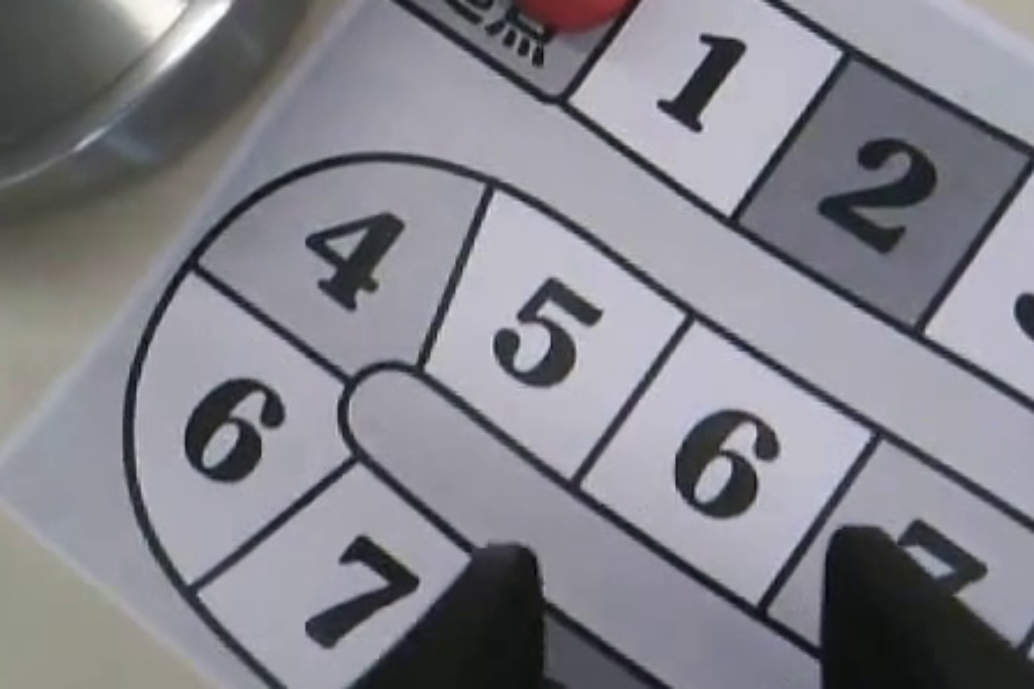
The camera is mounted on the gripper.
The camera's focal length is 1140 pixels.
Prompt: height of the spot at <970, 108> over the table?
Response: Approximately 0.0 centimetres.

